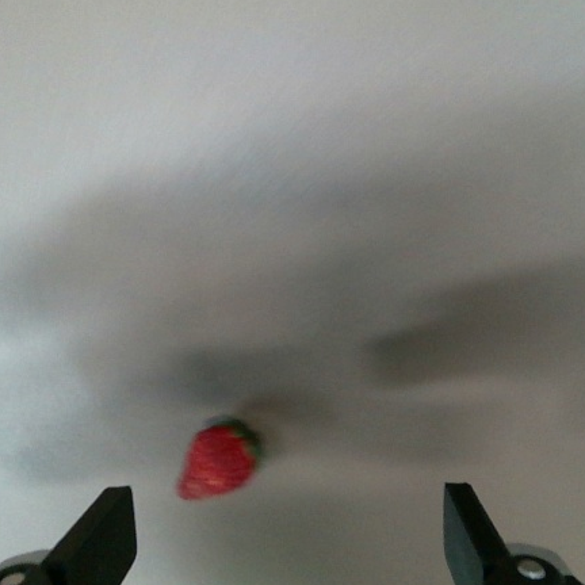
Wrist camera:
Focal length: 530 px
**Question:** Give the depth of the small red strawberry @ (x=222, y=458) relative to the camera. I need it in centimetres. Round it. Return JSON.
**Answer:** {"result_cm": 23}

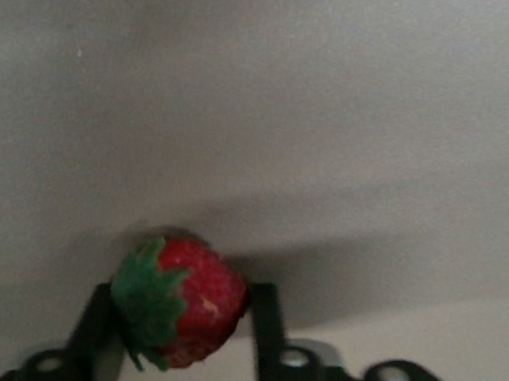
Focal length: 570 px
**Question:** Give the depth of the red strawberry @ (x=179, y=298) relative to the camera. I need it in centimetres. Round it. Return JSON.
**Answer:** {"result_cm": 14}

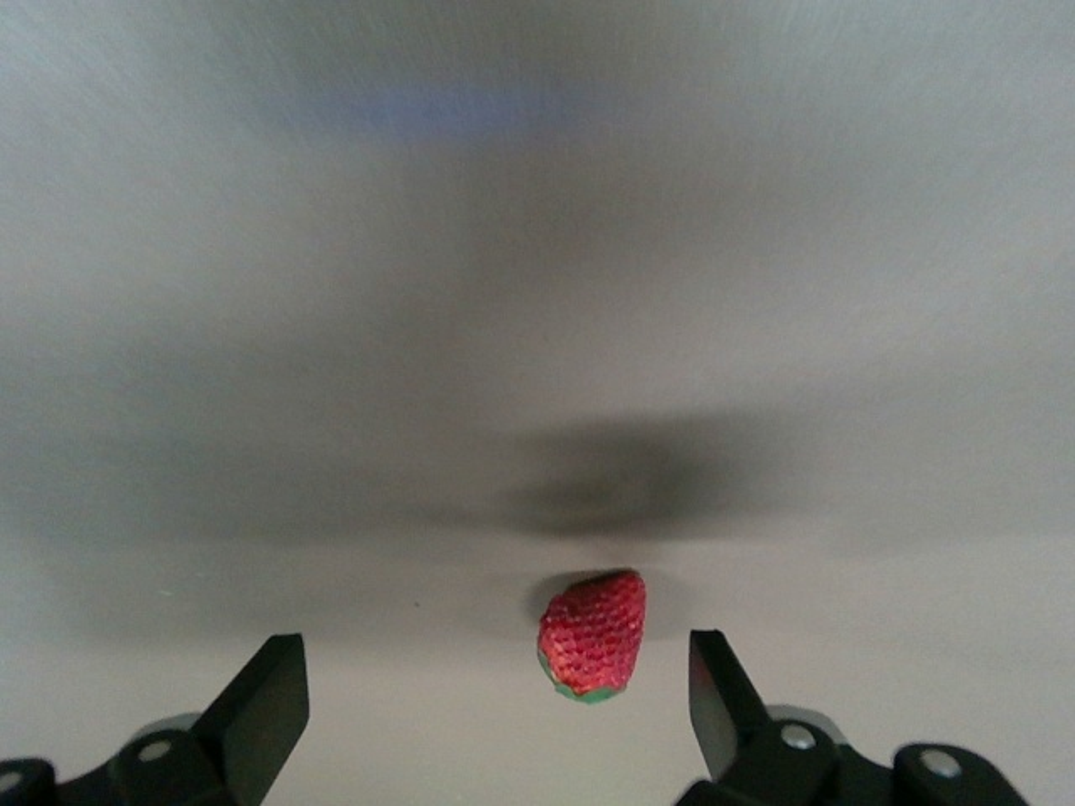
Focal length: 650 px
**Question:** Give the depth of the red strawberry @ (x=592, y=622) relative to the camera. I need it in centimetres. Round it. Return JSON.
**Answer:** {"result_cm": 19}

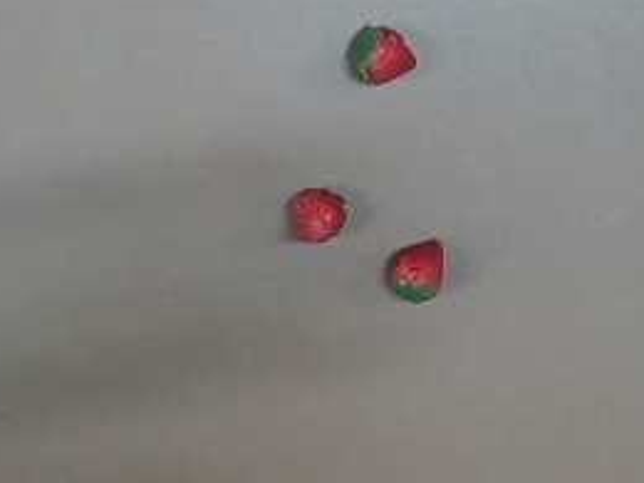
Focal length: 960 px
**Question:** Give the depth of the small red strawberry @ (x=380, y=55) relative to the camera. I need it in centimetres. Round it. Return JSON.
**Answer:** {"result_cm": 54}

